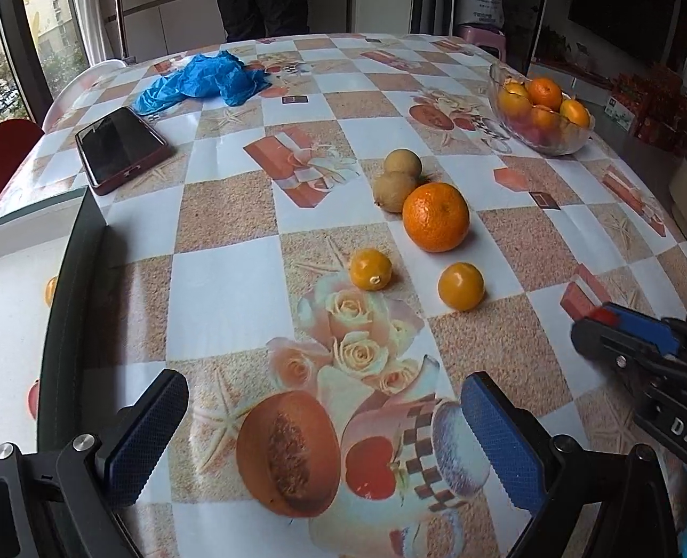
1. If I drew a straight line from the spot at pixel [116, 130] to the spot at pixel [397, 325], how long would it be (inches)? Format: JSON
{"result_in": 12.6}
2. Compute the norm of the vector from the spot at pixel [366, 472] to the spot at pixel [44, 329]. (Unit: inches) Format: JSON
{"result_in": 7.4}
3. In terms of distance from the camera, does the spot at pixel [44, 329] exceed the spot at pixel [153, 428]? Format: JSON
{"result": true}
